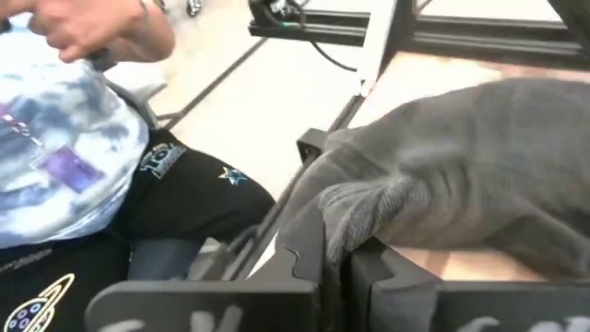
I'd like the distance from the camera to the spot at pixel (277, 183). 1.346 m
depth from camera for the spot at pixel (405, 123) 0.227 m
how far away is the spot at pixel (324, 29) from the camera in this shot 0.485 m
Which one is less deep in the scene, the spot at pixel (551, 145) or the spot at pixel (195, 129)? the spot at pixel (551, 145)
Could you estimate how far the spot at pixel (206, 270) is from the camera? 0.231 m
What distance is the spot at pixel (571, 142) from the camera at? 0.213 m
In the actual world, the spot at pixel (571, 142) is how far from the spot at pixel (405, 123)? 0.116 m
